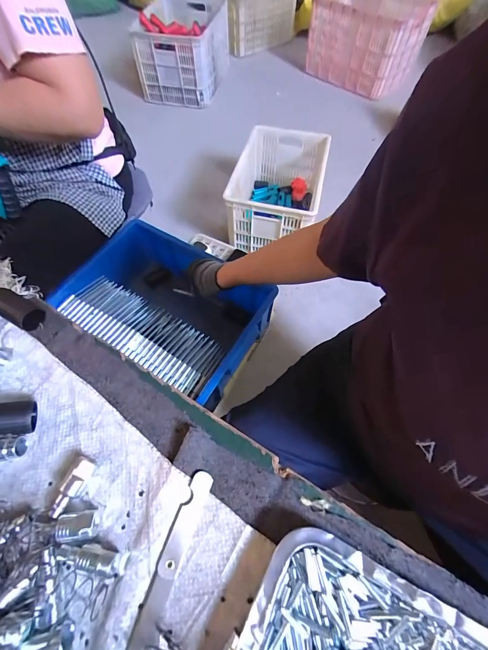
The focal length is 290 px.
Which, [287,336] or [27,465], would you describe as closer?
[27,465]

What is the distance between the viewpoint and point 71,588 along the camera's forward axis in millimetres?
249

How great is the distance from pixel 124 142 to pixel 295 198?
78.3 cm

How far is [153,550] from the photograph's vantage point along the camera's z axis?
0.263 meters

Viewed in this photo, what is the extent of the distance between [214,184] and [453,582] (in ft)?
5.346

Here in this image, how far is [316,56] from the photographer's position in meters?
1.910

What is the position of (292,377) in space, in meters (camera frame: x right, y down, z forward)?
(0.087, 0.093, 0.519)

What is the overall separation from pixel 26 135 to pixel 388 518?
0.933 metres

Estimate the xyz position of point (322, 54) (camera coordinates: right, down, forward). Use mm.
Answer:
(506, -1748, 1882)

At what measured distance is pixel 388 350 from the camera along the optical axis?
11.36 inches

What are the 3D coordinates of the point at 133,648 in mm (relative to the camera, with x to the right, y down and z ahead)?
(-89, 262, 235)

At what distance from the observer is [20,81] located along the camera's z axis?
1.580ft

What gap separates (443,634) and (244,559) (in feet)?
0.530

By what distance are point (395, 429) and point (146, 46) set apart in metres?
2.259

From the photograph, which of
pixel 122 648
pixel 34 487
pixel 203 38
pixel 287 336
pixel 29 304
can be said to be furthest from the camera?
pixel 203 38

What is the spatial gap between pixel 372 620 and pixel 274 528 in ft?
0.312

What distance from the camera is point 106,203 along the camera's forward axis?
0.724 m

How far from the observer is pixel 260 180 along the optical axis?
139.1cm

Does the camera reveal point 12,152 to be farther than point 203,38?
No

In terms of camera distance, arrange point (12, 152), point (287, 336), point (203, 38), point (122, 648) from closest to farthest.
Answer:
point (122, 648)
point (12, 152)
point (287, 336)
point (203, 38)

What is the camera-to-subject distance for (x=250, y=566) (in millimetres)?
261

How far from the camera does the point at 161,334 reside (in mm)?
614
